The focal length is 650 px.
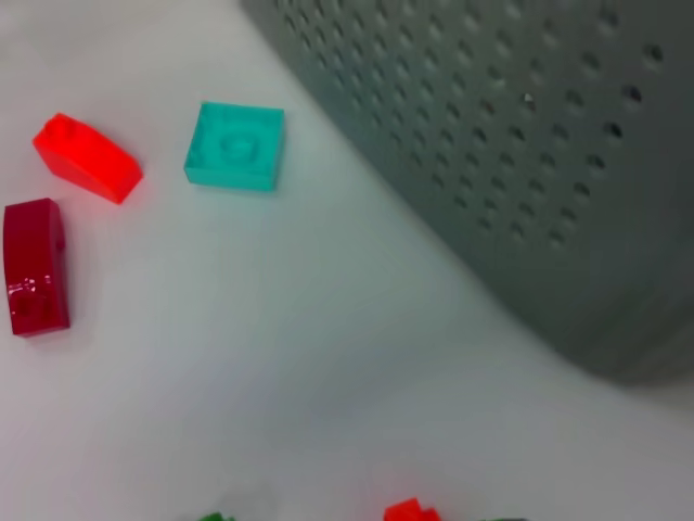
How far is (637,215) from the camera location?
13.1 centimetres

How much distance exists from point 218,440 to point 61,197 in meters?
0.111

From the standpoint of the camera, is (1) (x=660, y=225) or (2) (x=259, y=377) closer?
(1) (x=660, y=225)

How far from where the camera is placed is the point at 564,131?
0.445 feet

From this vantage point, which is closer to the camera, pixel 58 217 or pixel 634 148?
pixel 634 148

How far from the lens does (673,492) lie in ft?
0.632

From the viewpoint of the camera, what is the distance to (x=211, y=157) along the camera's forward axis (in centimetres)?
24.1

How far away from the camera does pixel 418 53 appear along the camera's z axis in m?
0.165

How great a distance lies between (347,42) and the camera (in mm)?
193

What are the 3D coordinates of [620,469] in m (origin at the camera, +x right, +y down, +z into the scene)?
(0.079, 0.061, 0.196)

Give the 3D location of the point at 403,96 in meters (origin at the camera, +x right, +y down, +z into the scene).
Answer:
(0.014, -0.046, 0.181)

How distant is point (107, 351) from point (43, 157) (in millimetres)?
76

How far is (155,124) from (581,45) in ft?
0.606

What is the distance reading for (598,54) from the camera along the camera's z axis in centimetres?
11.8

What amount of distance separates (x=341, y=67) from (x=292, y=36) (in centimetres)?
3.2

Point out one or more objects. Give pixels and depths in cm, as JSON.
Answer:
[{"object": "teal block", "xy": [235, 147], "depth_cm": 24.2}, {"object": "bin wall", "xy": [521, 142], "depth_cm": 15.0}]

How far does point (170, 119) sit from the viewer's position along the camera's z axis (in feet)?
0.856
